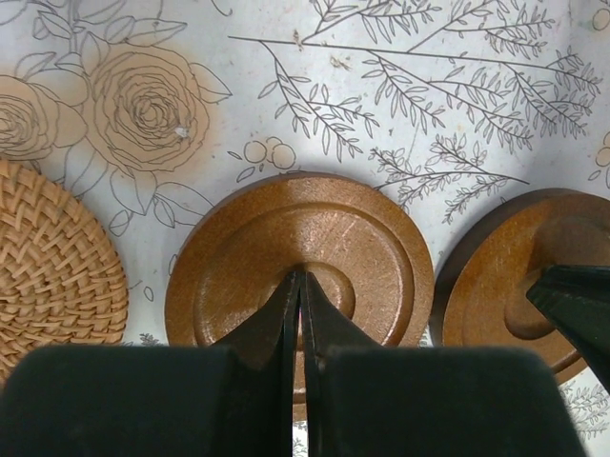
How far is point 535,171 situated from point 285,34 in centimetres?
12.2

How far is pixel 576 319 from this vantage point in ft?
0.497

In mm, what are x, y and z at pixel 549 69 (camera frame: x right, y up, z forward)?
(99, 67, 149)

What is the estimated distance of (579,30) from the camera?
0.482 feet

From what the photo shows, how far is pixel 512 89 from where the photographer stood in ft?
0.487

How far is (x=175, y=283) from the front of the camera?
5.25 inches

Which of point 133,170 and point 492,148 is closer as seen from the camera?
point 133,170

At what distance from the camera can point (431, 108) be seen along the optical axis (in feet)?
0.472

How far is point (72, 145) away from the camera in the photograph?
121mm

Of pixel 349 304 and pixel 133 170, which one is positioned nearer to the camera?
pixel 133 170

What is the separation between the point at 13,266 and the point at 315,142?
112mm

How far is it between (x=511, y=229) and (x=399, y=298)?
0.055m

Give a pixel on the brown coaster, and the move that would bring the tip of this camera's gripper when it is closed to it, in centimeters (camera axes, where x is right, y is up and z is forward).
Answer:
(249,268), offset (-1.8, 0.6, -0.8)

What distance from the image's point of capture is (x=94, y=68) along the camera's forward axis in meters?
0.116

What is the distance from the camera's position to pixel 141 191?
0.428 ft

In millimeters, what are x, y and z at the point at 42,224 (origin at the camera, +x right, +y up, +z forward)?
(-87, 3, 120)

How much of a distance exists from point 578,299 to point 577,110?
0.081 metres

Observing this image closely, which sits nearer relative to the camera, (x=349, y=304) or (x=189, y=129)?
(x=189, y=129)
